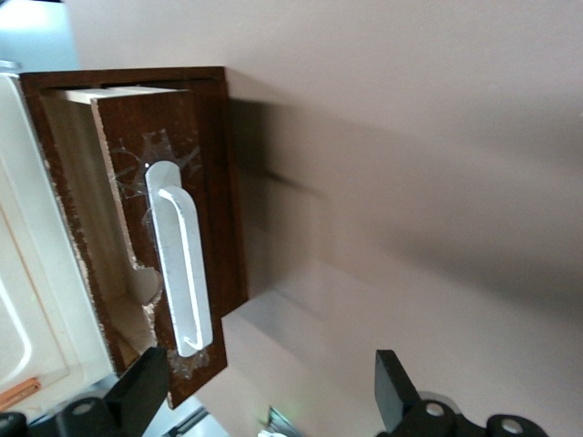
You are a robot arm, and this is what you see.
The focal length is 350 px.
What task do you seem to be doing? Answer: I seem to be opening or closing a drawer.
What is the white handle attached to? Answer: The white handle is on the front of a dark brown drawer.
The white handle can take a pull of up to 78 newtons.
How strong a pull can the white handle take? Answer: The white handle can take a pull of up to 78 newtons.
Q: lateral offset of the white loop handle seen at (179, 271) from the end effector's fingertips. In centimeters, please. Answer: left 9.5
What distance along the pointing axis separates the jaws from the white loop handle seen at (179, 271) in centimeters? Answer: 16.9
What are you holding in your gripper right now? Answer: Nothing.
